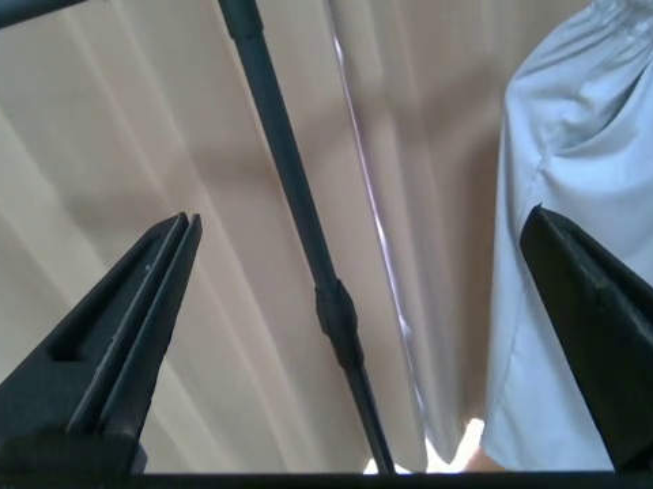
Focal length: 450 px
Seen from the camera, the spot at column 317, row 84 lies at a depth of 18.5 inches.
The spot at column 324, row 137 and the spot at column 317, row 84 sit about 2.3 inches from each other.
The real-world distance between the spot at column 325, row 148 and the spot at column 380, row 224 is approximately 4.9 inches.
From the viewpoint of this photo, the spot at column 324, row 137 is 19.8 inches away.
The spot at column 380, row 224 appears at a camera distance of 22.4 inches.
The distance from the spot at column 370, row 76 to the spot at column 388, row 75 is 0.8 inches.
